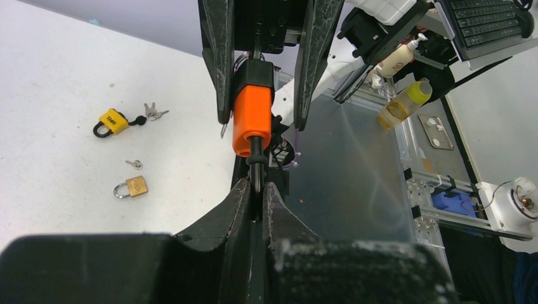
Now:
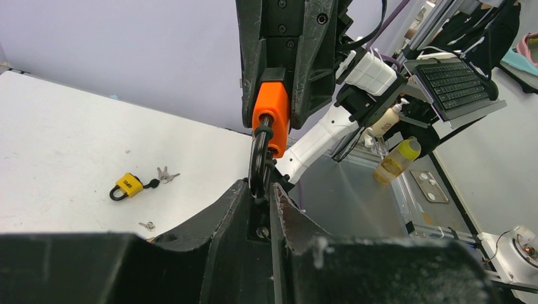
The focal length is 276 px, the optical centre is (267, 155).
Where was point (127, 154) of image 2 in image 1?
[111, 88]
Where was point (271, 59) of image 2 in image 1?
moved
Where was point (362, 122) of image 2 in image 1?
[368, 58]
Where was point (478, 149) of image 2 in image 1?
[494, 95]
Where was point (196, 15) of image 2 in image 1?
out of view
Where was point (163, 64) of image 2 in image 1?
out of view
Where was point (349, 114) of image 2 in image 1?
[353, 48]
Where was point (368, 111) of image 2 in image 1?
[375, 45]
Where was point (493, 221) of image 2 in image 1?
[495, 169]
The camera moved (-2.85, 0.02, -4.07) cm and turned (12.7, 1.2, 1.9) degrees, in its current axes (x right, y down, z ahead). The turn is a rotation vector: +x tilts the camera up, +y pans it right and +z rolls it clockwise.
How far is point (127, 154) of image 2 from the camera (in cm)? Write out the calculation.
In image 1: (111, 88)
Lens distortion: small
Corrected for the turn = (111, 88) rotated by (-12.7, -1.2, -1.9) degrees = (106, 155)
Parallax in x = 106 - 127 = -21 px
Pixels from centre = 106 - 267 = -161 px
Depth = (focal length * move right - pixels from centre * move ahead) / parallax = (276 * (-2.85) - (-161) * (-4.07)) / (-21) = (-786.6 - 655.27) / (-21) = -1441.87 / (-21) = 68.7 cm
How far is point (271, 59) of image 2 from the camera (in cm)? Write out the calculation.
In image 1: it moved, so can't triangulate
Depth: about 22.2 cm
